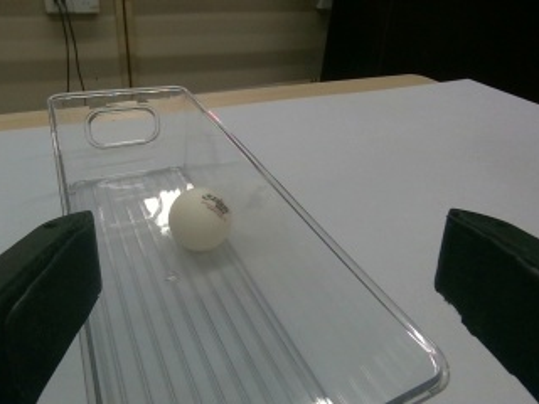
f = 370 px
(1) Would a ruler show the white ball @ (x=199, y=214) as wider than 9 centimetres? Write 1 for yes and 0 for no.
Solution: 0
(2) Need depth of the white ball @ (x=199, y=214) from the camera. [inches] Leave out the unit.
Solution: 8.6
